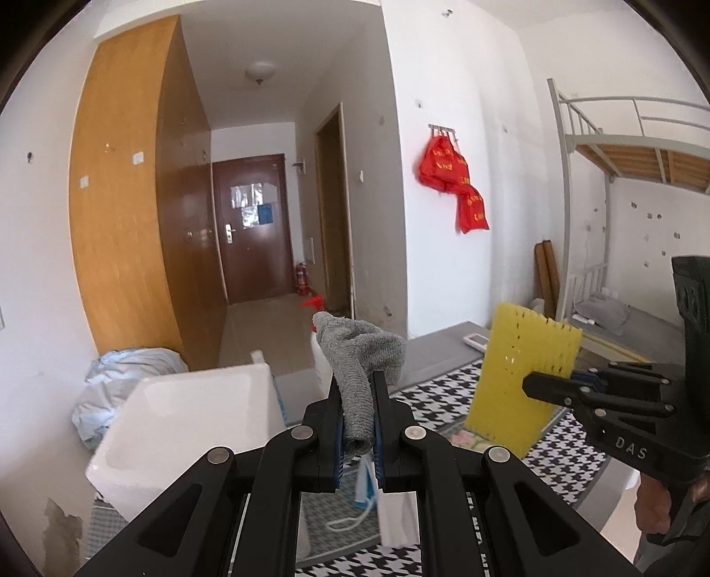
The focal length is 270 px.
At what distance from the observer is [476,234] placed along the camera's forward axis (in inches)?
64.02

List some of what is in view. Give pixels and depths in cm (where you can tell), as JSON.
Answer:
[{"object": "white foam box", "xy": [187, 425]}, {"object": "grey sock", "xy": [361, 355], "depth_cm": 11.8}]

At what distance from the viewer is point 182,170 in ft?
4.830

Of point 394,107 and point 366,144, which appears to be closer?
point 394,107

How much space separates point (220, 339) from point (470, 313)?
7.309 feet

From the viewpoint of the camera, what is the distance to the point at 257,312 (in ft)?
10.640

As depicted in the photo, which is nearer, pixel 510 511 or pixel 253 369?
pixel 510 511

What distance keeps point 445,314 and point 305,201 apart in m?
2.386

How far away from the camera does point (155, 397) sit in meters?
0.246

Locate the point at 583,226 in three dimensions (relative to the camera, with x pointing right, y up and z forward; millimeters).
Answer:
(1863, 680, 1592)

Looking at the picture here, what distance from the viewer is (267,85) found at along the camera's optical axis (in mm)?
1972

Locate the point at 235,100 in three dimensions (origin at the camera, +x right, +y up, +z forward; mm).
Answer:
(-1342, 2298, 2135)

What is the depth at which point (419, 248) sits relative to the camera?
1486mm

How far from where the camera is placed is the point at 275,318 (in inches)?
119.03

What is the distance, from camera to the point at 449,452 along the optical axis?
0.224 ft

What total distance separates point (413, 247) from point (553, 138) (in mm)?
1881

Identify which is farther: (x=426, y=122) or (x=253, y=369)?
(x=426, y=122)

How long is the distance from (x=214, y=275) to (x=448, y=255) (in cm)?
244.4
